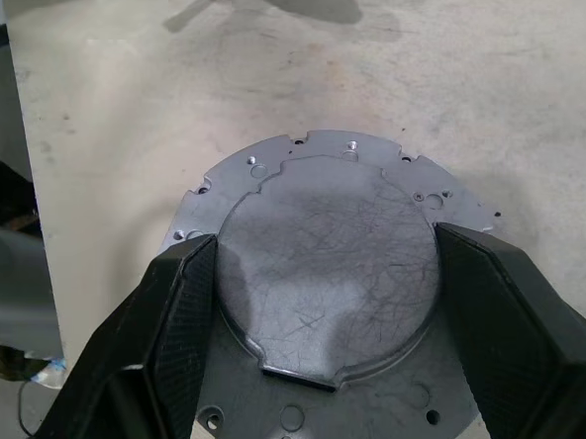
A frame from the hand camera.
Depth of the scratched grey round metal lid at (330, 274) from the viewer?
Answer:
9.7 cm
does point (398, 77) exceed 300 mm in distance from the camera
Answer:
No
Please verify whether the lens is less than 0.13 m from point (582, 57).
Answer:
No
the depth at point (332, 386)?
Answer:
8.5 cm
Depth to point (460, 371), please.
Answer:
8.8 cm
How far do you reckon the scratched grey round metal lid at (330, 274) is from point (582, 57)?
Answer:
15.7 cm
